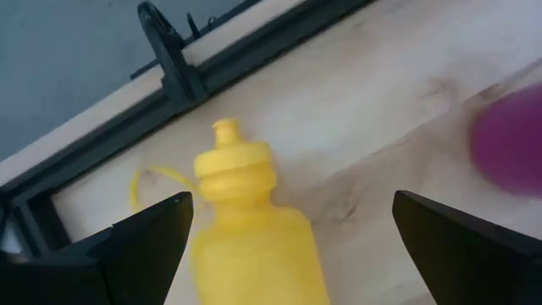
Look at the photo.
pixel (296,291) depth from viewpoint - 139 mm
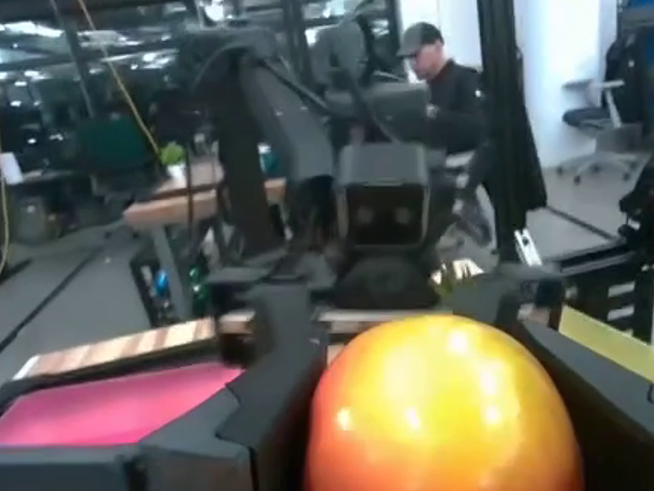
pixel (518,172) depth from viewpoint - 642 mm
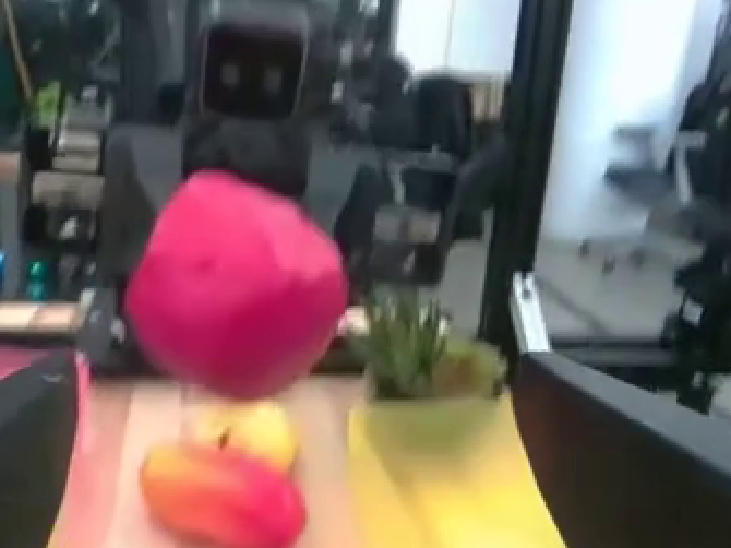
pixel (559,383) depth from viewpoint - 101 mm
